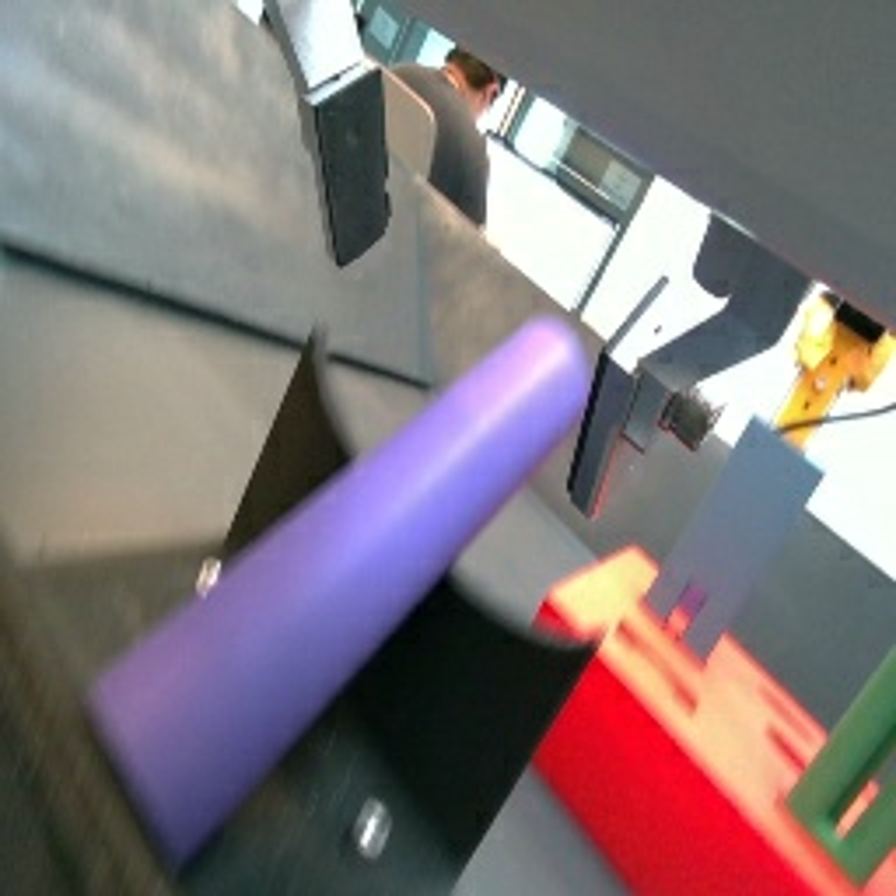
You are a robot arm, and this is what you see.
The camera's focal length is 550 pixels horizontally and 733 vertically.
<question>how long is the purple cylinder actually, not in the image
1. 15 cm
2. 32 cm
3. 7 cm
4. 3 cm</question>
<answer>1</answer>
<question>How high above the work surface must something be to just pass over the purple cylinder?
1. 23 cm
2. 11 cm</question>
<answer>2</answer>
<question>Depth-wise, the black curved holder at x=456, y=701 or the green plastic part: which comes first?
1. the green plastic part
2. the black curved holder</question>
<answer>2</answer>
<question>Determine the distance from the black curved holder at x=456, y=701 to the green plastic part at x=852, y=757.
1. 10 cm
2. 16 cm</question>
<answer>2</answer>
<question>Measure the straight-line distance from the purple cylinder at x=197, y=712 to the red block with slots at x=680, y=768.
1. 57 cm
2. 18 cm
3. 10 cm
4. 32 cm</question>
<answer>2</answer>
